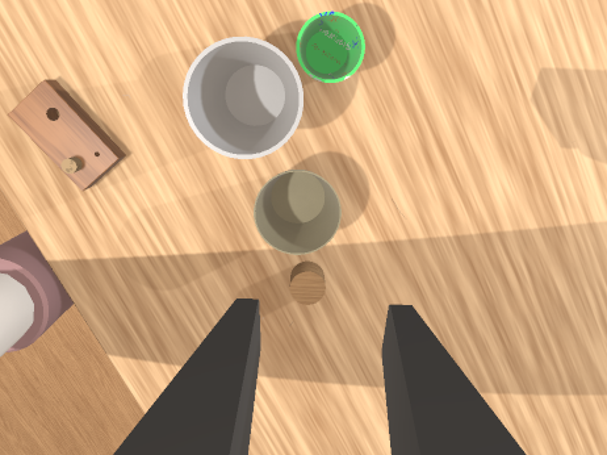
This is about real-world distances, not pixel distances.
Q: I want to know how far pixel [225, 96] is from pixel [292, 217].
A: 5 in
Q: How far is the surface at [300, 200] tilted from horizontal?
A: 0°
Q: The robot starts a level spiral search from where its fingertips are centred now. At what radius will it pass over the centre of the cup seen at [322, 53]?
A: 3 in
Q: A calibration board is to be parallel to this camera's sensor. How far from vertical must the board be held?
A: 73°
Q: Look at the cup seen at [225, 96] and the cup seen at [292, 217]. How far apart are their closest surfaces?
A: 1 in
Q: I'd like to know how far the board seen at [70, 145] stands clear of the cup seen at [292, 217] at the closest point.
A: 5 in
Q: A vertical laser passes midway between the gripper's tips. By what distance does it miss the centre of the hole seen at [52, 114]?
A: 8 in
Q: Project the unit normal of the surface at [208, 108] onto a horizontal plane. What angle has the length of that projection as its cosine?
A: 8°
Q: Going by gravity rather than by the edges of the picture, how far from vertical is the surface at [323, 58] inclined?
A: 90°
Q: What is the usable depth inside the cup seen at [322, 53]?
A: 2 in
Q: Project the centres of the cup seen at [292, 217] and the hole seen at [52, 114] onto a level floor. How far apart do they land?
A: 8 in
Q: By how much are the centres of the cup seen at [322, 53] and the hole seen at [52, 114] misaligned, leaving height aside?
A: 9 in
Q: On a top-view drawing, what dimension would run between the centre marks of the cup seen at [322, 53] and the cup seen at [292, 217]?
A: 5 in
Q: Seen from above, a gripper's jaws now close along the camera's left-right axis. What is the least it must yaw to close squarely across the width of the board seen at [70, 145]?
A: 39°
